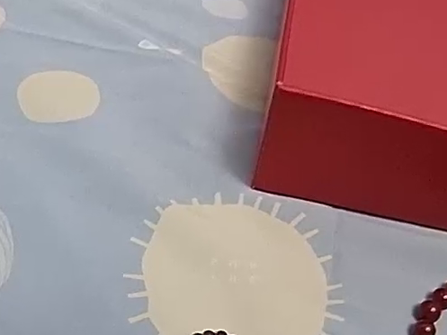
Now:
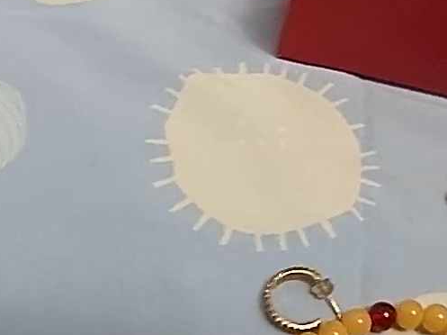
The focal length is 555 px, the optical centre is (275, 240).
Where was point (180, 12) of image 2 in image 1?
[162, 135]
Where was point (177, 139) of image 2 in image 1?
[152, 274]
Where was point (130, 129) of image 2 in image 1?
[109, 262]
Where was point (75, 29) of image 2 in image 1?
[62, 151]
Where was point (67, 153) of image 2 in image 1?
[51, 285]
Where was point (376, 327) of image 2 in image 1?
out of view
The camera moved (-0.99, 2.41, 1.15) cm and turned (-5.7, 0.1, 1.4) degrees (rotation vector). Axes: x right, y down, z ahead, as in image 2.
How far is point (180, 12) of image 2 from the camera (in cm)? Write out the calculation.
In image 1: (162, 135)
Lens distortion: too large to triangulate
Depth: about 18.6 cm
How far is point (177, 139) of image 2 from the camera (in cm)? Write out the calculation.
In image 1: (152, 274)
Lens distortion: small
Without the rotation = (152, 274) rotated by (5.7, -0.1, -1.4) degrees = (151, 222)
Shift in y = 222 - 139 = 83 px
Pixels from centre = 222 - 240 = -18 px
Depth = (focal length * move down - pixels from centre * move ahead) / shift = (555 * 2.41 - (-18) * 1.15) / 83 = (1337.55 - (-20.7)) / 83 = 1358.25 / 83 = 16.4 cm
